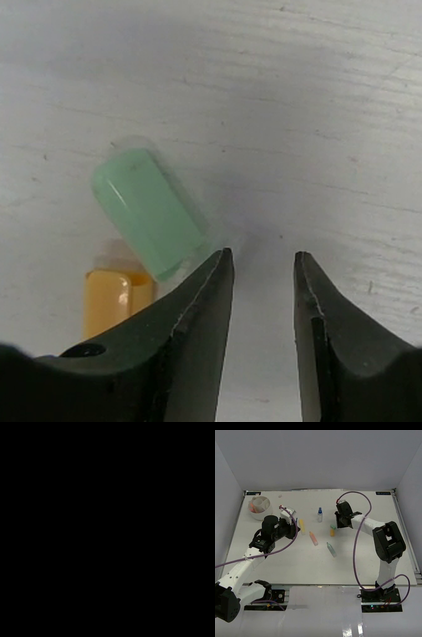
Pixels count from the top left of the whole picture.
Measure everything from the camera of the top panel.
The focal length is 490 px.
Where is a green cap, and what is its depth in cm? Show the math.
Position in the image: (150, 213)
Edges: (111, 158), (180, 263)
Span in the image = √((180 - 111)² + (263 - 158)²) = 126 px
Actual span ≈ 4.3 cm
Depth = focal length × actual span / span in the image = 490 × 4.3 / 126 = 16.7 cm
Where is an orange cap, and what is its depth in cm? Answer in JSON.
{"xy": [116, 296], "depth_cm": 16.7}
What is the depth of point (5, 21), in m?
0.163
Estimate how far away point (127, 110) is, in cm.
16.9
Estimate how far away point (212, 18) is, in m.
0.162
